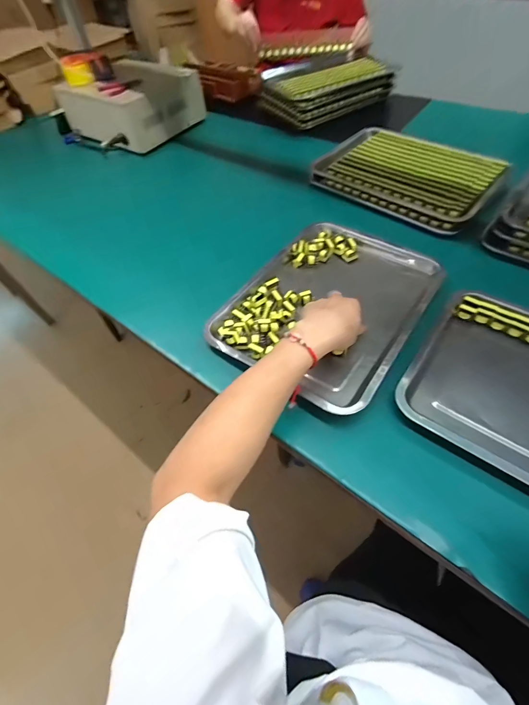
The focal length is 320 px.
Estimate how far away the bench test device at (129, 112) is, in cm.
100.2
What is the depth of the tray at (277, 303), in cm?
55.1
